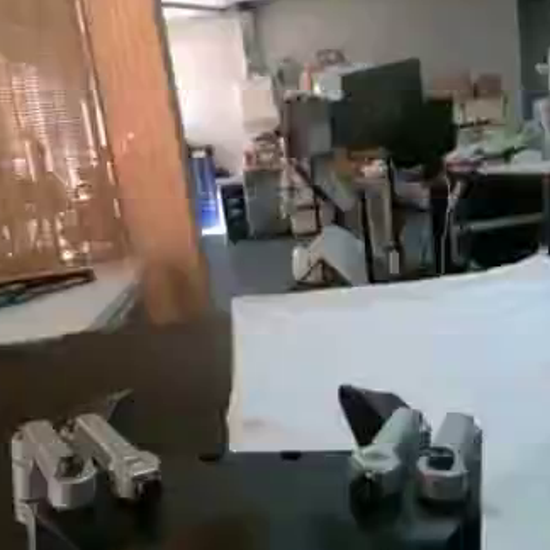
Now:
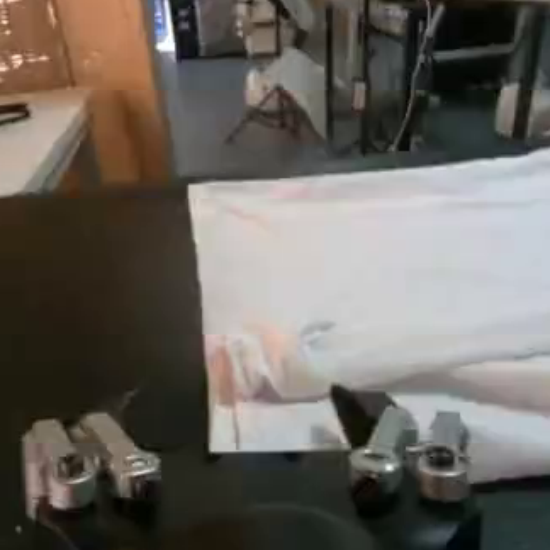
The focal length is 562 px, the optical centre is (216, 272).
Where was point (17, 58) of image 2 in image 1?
[85, 245]
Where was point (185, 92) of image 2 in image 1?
[237, 269]
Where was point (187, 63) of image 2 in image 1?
[239, 244]
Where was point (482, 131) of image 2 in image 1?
hidden
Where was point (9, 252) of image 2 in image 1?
[73, 368]
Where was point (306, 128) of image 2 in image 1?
hidden
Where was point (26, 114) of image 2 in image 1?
[91, 278]
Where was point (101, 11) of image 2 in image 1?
[155, 198]
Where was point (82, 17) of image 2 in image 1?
[140, 204]
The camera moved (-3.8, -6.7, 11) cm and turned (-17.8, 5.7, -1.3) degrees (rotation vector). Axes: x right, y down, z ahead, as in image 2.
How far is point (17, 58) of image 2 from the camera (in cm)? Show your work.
In image 1: (85, 245)
Lens distortion: small
Corrected for the turn = (85, 245) rotated by (17.8, -5.7, 1.3) degrees = (16, 53)
Parallax in y = 53 - 58 = -5 px, too small to triangulate
Estimated depth ≈ 115.2 cm
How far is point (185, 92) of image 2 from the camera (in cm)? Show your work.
In image 1: (237, 269)
Lens distortion: small
Corrected for the turn = (237, 269) rotated by (17.8, -5.7, 1.3) degrees = (182, 88)
Parallax in y = 88 - 92 = -4 px, too small to triangulate
Estimated depth ≈ 471.0 cm
